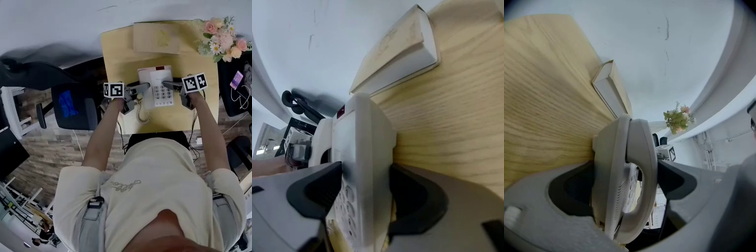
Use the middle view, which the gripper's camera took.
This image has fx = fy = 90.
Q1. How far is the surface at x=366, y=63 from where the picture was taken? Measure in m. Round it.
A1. 0.21 m

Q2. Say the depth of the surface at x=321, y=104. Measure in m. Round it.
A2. 0.74 m

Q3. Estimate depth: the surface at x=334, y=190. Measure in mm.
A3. 79 mm

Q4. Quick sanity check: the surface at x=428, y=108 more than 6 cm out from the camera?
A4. yes

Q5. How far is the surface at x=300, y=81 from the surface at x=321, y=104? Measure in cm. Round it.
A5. 31 cm

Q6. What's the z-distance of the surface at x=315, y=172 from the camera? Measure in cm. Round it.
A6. 6 cm

